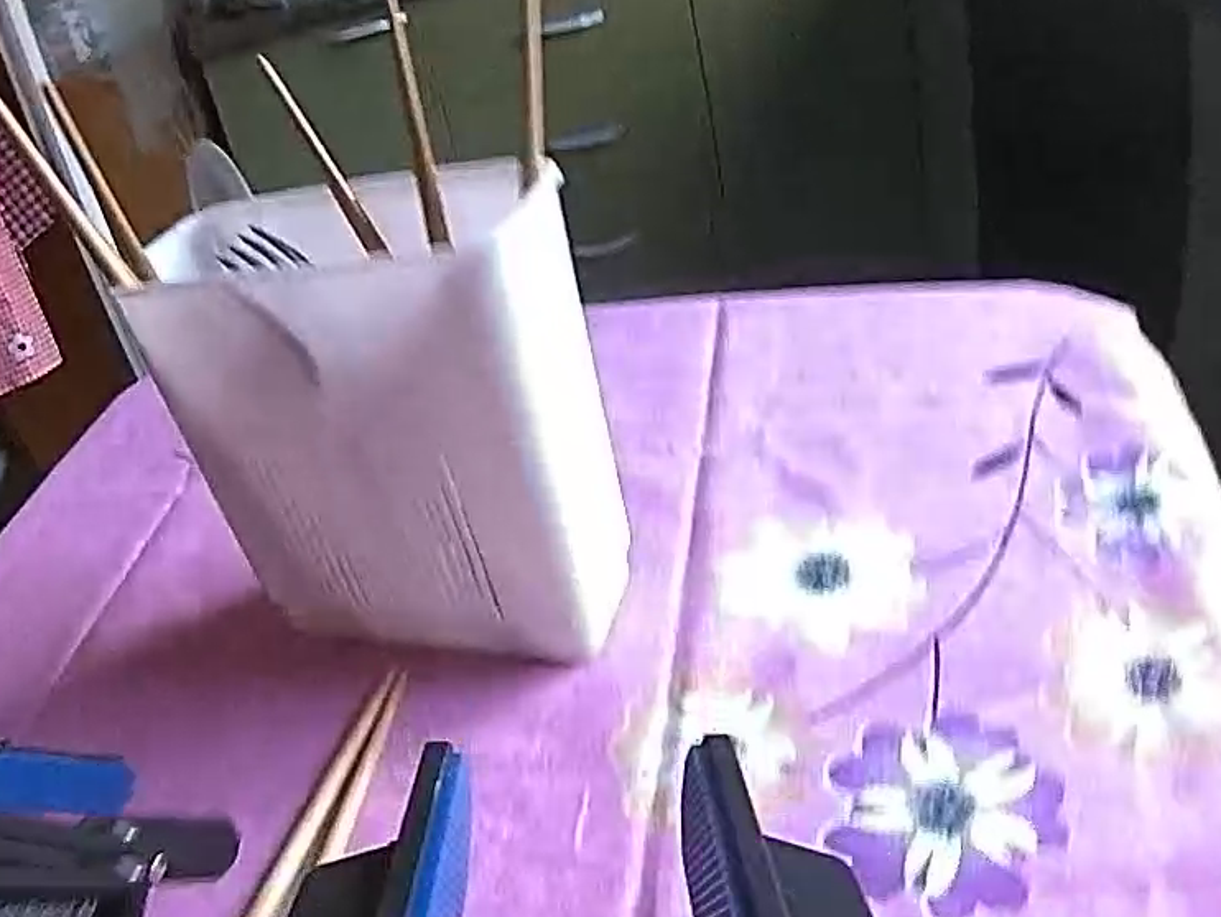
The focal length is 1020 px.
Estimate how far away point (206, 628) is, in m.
0.407
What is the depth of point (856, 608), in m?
0.339
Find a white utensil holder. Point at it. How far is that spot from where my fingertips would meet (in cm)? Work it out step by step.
Where the fingertips would meet: at (571, 813), depth ~ 12.9 cm
White utensil holder: at (392, 432), depth ~ 29.6 cm
Ahead = object depth - fingertip depth = 29.6 - 12.9 = 16.7 cm
Right of the fingertips ~ -5.1 cm
Down from the fingertips ~ -6.6 cm
Straight-line distance = sqrt(ahead**2 + right**2 + down**2) = sqrt(16.7**2 + (-5.1)**2 + (-6.6)**2) = 18.7 cm
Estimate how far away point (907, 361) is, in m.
0.446
